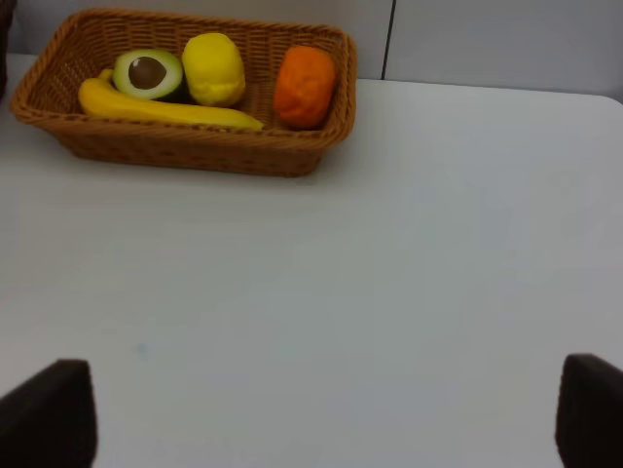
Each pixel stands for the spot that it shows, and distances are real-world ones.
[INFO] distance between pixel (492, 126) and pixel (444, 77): 8.7 cm
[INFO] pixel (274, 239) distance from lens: 50.5 cm
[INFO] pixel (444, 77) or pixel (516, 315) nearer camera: pixel (516, 315)
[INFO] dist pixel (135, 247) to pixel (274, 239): 11.6 cm
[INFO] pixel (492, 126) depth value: 63.0 cm
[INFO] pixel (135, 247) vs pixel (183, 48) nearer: pixel (135, 247)
